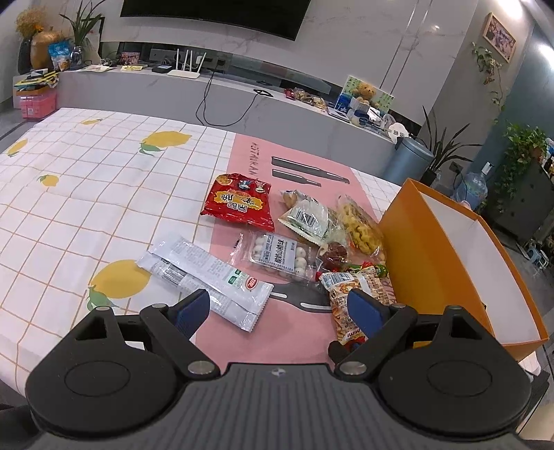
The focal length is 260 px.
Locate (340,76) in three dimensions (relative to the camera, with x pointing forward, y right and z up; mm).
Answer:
(1463, 417, 1026)

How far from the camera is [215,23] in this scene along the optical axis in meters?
1.179

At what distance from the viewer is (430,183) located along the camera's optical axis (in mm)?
1732

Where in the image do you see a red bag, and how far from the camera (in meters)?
[239, 204], 0.316 meters

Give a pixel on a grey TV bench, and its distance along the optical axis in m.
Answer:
[242, 100], 1.332 m

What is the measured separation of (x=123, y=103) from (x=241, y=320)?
1.613 m

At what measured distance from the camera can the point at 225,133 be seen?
53.0 cm

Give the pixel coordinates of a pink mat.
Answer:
[298, 332]

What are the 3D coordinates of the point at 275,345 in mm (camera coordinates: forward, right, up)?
(222, -2, -106)

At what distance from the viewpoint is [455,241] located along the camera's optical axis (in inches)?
17.10

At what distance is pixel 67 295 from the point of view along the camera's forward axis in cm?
17.9

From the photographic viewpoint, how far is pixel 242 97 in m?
1.319

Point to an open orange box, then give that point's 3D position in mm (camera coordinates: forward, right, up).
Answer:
(454, 263), at (231, 190, -36)

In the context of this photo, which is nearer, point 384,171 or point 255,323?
point 255,323

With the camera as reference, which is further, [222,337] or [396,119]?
[396,119]

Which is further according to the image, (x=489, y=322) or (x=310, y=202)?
(x=310, y=202)

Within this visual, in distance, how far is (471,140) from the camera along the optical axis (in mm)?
1703

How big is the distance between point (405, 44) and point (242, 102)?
120.4cm

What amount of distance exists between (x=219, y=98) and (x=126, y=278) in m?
1.364

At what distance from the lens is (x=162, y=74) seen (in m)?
1.197

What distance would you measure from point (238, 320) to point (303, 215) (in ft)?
0.505
